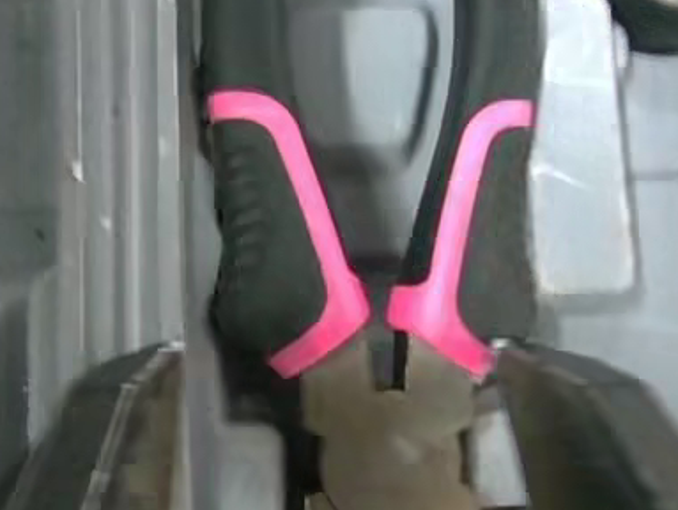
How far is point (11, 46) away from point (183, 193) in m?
0.043

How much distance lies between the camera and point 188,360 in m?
0.107

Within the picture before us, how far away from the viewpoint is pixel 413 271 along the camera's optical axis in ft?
0.364

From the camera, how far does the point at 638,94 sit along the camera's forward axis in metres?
0.129

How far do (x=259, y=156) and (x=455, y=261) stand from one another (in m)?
0.035

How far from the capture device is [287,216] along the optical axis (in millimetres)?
109

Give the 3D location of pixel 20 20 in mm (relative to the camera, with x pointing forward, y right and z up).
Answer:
(123, -57, 42)

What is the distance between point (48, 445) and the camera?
2.71 inches

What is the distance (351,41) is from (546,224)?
0.150 feet

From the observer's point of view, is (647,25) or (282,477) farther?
(647,25)

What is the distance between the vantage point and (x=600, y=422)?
0.238ft

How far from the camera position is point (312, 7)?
12.5 centimetres

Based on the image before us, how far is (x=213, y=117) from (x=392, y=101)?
0.031 meters

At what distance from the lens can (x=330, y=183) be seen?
12.0 cm

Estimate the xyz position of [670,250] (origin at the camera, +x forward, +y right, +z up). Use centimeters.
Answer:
(12.5, 5.6, 0.1)

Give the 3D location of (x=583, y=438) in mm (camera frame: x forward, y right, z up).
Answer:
(74, 26, -19)

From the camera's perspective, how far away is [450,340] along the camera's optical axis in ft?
0.354

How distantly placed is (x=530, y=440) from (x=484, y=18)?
0.222 ft

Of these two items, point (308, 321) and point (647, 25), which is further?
point (647, 25)

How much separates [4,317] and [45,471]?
57 millimetres
